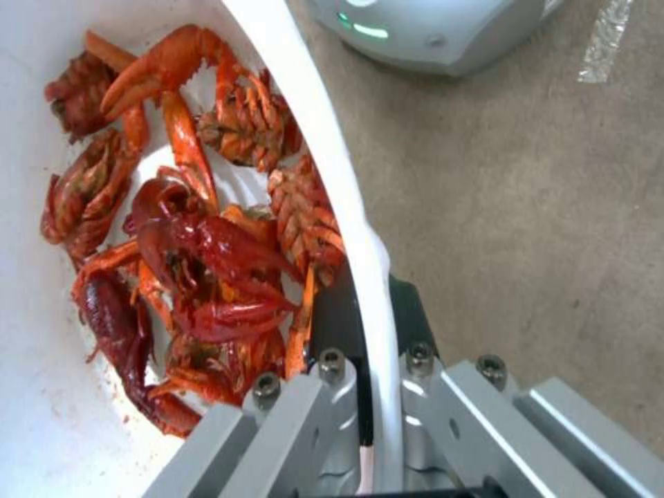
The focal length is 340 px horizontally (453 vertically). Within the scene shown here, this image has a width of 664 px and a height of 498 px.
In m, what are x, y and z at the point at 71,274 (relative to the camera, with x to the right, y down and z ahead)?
(-0.143, 0.011, 0.183)

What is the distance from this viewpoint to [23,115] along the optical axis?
0.15m

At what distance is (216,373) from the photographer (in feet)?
0.55

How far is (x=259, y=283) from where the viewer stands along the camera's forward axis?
14.5 centimetres

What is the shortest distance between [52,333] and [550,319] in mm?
725

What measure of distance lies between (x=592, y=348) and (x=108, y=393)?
73.0cm

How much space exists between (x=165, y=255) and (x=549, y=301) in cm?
68.4

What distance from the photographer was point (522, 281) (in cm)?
65.0

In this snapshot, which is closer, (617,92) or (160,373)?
(160,373)

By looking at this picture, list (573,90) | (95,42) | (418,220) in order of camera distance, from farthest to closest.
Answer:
(418,220), (573,90), (95,42)

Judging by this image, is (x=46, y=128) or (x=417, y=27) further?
(x=417, y=27)

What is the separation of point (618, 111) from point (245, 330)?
2.285 feet

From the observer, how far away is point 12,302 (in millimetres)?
167

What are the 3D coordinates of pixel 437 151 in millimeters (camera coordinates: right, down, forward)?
(220, -152, 707)

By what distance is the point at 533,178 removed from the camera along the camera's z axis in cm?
63.1

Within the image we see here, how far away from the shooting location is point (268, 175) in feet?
0.51

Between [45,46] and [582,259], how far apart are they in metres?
0.74

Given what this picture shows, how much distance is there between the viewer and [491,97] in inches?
25.55

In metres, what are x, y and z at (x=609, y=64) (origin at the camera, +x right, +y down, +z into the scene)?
(0.467, -0.233, 0.566)

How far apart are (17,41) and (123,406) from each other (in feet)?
0.47

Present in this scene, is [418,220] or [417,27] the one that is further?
[418,220]

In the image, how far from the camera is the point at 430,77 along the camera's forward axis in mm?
695

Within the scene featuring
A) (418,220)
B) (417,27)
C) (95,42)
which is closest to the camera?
(95,42)
